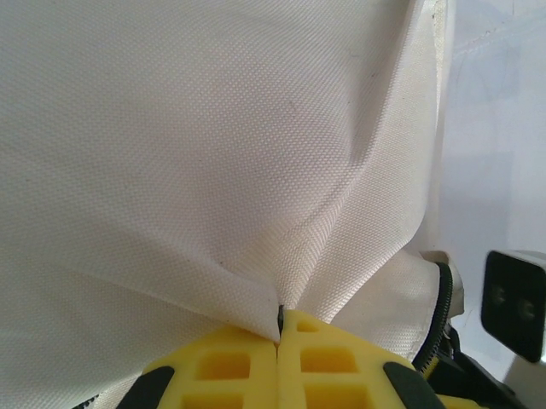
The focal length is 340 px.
The point at x=444, y=216: how much farther than the point at x=306, y=371? Measure in meters. Roughly is fine.
0.28
Going by depth from the camera, is the point at x=434, y=203 the nearer one relative to the point at x=496, y=243? Yes or no?
Yes
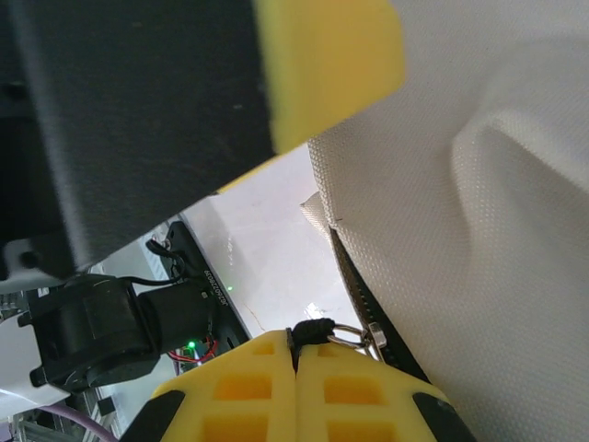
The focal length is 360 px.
Going by depth from the camera, is the point at x=326, y=378 the nearer one relative to the point at x=87, y=298? Yes or no?
Yes
